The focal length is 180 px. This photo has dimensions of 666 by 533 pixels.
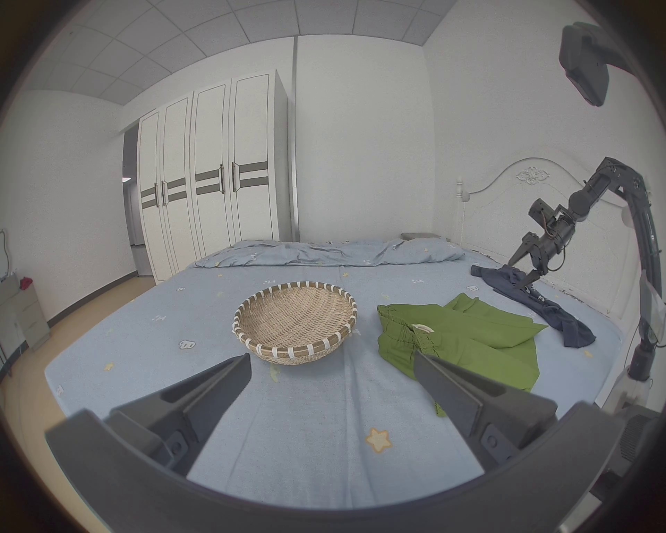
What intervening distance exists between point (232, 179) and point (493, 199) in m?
1.93

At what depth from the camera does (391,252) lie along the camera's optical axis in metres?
0.95

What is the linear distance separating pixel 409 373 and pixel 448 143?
6.573 feet

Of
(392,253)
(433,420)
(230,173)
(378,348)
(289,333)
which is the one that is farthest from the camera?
(230,173)

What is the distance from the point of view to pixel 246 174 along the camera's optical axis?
123.1 cm

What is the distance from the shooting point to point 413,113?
1493 millimetres

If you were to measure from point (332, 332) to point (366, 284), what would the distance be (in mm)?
324

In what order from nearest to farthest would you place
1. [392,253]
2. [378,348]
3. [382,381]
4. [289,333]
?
[382,381]
[378,348]
[289,333]
[392,253]

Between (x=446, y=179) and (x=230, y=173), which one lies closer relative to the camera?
(x=230, y=173)

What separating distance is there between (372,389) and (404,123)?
7.495 ft

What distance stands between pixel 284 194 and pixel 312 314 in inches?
55.91

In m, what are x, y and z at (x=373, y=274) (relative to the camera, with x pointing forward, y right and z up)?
(0.775, 0.178, -0.030)

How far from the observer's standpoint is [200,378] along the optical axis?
0.187ft

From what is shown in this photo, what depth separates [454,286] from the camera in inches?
24.72

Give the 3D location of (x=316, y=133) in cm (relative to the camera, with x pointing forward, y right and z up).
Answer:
(158.1, -16.9, 137.2)

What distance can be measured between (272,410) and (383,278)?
619 mm

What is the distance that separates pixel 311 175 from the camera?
1722 mm

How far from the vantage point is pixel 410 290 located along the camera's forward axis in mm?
614

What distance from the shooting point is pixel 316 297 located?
1.663ft

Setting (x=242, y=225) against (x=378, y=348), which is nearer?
(x=378, y=348)

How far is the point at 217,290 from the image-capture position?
63.4 centimetres

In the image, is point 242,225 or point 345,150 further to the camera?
point 345,150

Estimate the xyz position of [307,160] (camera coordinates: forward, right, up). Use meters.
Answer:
(1.667, -0.257, 1.096)
